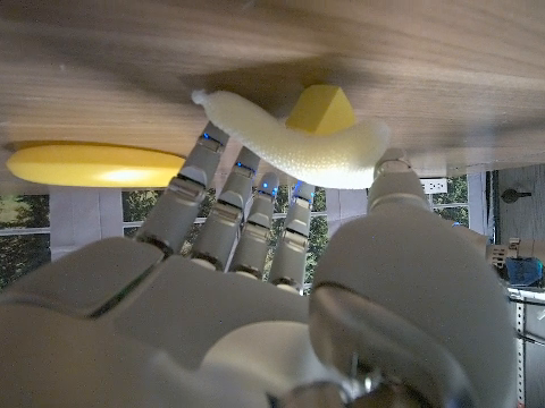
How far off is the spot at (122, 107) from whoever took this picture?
16.4 cm
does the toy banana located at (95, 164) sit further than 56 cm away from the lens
no
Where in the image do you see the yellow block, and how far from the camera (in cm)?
(324, 110), 12.6 cm
